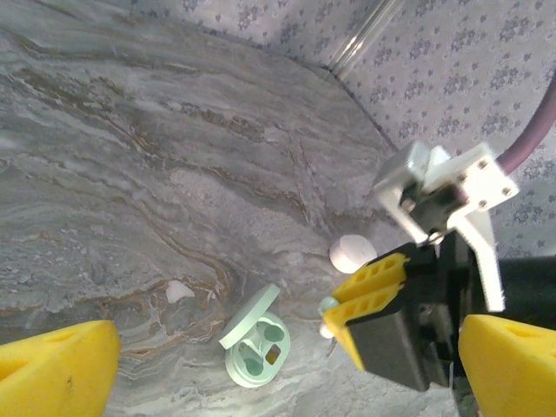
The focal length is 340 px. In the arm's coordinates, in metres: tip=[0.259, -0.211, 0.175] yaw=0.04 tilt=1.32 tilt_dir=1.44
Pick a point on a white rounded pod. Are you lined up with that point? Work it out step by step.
White rounded pod: pixel (352, 252)
Where the gripper would land, going straight down: below the image
Gap right in the image ≈ 0.170 m
Gap up in the image ≈ 0.198 m
Image right, in the arm's axes = (cos(yaw), sin(yaw)) = (cos(0.04), sin(0.04)) = (0.999, 0.040)
Image up, in the arm's axes = (-sin(yaw), cos(yaw)) = (-0.040, 0.999)
Move = gap right * image right + gap up * image up = 0.170 * (0.999, 0.040) + 0.198 * (-0.040, 0.999) = (0.162, 0.205) m
New position = tip + move = (0.259, -0.211) + (0.162, 0.205) = (0.421, -0.006) m
Distance to move = sqrt(0.162^2 + 0.205^2) = 0.261 m
Lined up (within 0.02 m)? 0.261 >= 0.02, so no
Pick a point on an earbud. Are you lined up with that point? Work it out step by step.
Earbud: pixel (329, 304)
Where the gripper would land, going straight down: below the image
Gap right in the image ≈ 0.087 m
Gap up in the image ≈ 0.082 m
Image right, in the arm's axes = (cos(yaw), sin(yaw)) = (cos(0.04), sin(0.04)) = (0.999, 0.040)
Image up, in the arm's axes = (-sin(yaw), cos(yaw)) = (-0.040, 0.999)
Move = gap right * image right + gap up * image up = 0.087 * (0.999, 0.040) + 0.082 * (-0.040, 0.999) = (0.084, 0.085) m
New position = tip + move = (0.259, -0.211) + (0.084, 0.085) = (0.343, -0.126) m
Distance to move = sqrt(0.084^2 + 0.085^2) = 0.120 m
Lined up (within 0.02 m)? 0.120 >= 0.02, so no
